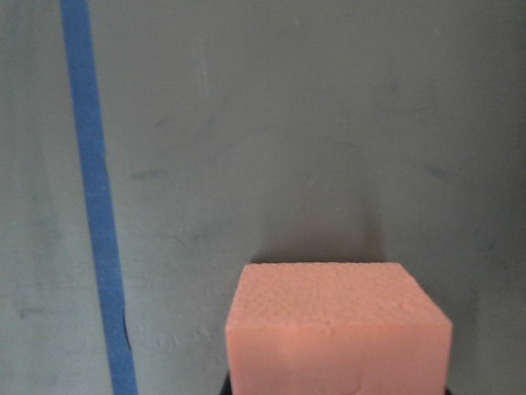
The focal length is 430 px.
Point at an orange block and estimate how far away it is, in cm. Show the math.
Position in the image: (339, 345)
Endpoints: (227, 351), (448, 351)
Size in pixels = 448 − 227 = 221 px
Real size ≈ 5.7 cm
Depth = focal length × real size ÷ size in pixels = 430 × 5.7 ÷ 221 = 11.1 cm
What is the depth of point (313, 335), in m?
0.11
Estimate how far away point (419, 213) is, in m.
0.17
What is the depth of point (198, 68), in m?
0.16
